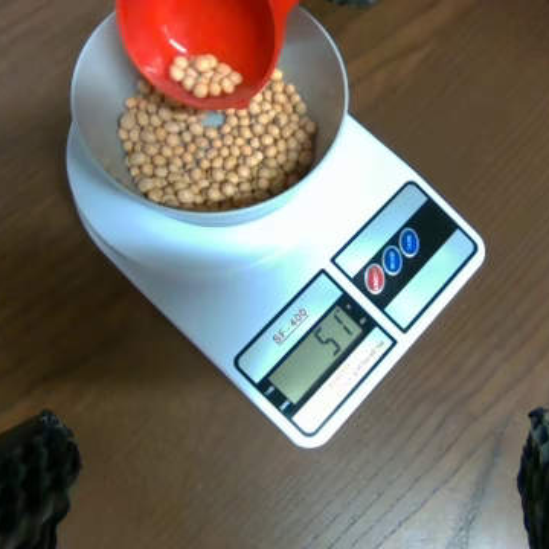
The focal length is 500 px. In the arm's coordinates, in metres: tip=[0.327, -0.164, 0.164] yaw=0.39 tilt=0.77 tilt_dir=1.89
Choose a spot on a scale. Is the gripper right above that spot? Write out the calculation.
Scale: at (304, 292)
Where the gripper would land: (280, 439)
Error right in the image ≈ 0.010 m
Error up in the image ≈ 0.074 m
Image right, in the arm's axes = (cos(yaw), sin(yaw)) = (cos(0.39), sin(0.39)) = (0.925, 0.380)
Image up, in the arm's axes = (-sin(yaw), cos(yaw)) = (-0.380, 0.925)
Move = error right × image right + error up × image up = 0.010 × (0.925, 0.380) + 0.074 × (-0.380, 0.925) = (-0.019, 0.072) m
Goal = tip + move = (0.327, -0.164) + (-0.019, 0.072) = (0.308, -0.092) m
Distance to move = √((-0.019)² + 0.072²) = 0.074 m
Lined up (within 0.02 m)? 0.074 ≥ 0.02, so no
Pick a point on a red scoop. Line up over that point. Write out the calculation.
Red scoop: at (232, 29)
Where the gripper would land: (280, 439)
Error right in the image ≈ -0.025 m
Error up in the image ≈ 0.160 m
Image right, in the arm's axes = (cos(yaw), sin(yaw)) = (cos(0.39), sin(0.39)) = (0.925, 0.380)
Image up, in the arm's axes = (-sin(yaw), cos(yaw)) = (-0.380, 0.925)
Move = error right × image right + error up × image up = -0.025 × (0.925, 0.380) + 0.160 × (-0.380, 0.925) = (-0.084, 0.139) m
Goal = tip + move = (0.327, -0.164) + (-0.084, 0.139) = (0.243, -0.025) m
Distance to move = √((-0.084)² + 0.139²) = 0.162 m
Already lined up (within 0.02 m)? 0.162 ≥ 0.02, so no
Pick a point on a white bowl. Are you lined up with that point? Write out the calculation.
White bowl: at (310, 61)
Where the gripper would land: (280, 439)
Error right in the image ≈ 0.009 m
Error up in the image ≈ 0.175 m
Image right, in the arm's axes = (cos(yaw), sin(yaw)) = (cos(0.39), sin(0.39)) = (0.925, 0.380)
Image up, in the arm's axes = (-sin(yaw), cos(yaw)) = (-0.380, 0.925)
Move = error right × image right + error up × image up = 0.009 × (0.925, 0.380) + 0.175 × (-0.380, 0.925) = (-0.058, 0.165) m
Goal = tip + move = (0.327, -0.164) + (-0.058, 0.165) = (0.269, 0.001) m
Distance to move = √((-0.058)² + 0.165²) = 0.175 m
Lined up (within 0.02 m)? 0.175 ≥ 0.02, so no
